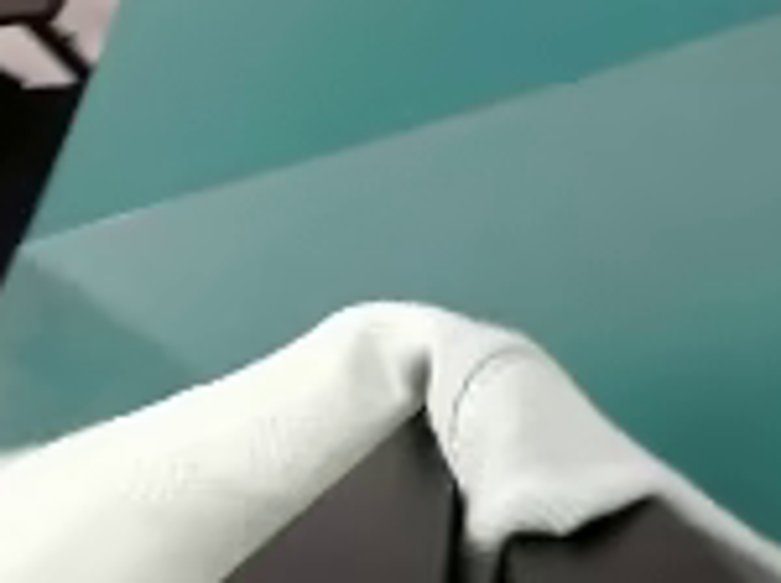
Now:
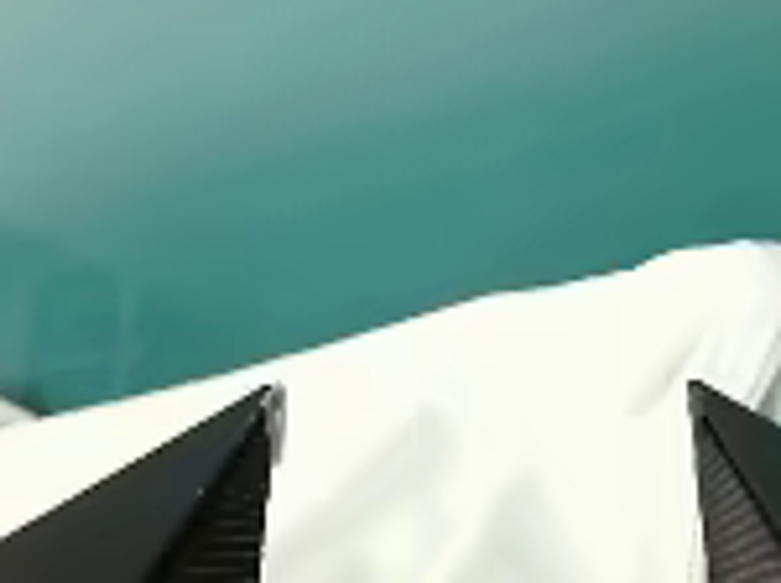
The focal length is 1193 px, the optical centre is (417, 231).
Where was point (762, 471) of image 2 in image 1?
on the gripper
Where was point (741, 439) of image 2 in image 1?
on the gripper
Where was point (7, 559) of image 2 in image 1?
on the gripper
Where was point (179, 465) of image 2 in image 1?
on the gripper
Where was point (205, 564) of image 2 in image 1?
on the gripper
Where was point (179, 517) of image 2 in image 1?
on the gripper
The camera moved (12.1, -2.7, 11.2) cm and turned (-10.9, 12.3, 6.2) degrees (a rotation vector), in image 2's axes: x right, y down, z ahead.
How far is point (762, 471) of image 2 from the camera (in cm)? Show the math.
Match in image 1: it moves with the camera, so can't triangulate
Depth ≈ 16.0 cm
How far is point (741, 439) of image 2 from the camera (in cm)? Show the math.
Match in image 1: it moves with the camera, so can't triangulate
Depth ≈ 17.0 cm
